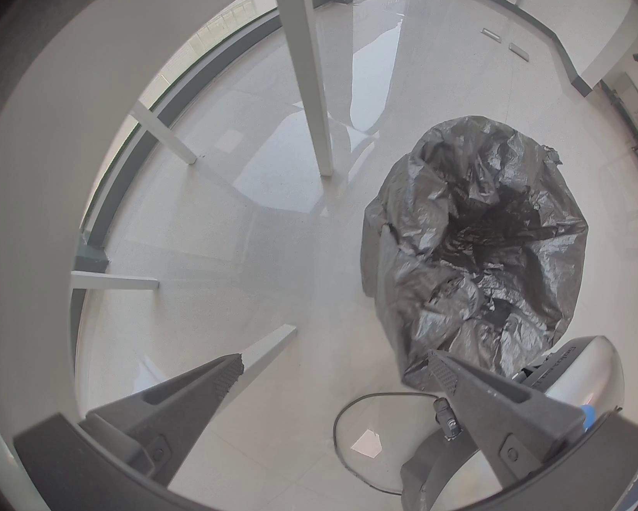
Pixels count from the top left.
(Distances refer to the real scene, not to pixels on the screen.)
pixel (340, 128) → pixel (512, 256) length = 16.7 in
pixel (245, 108) z distance from camera = 18.3 in
Euclidean pixel (193, 266)–pixel (270, 200) = 9.2 in
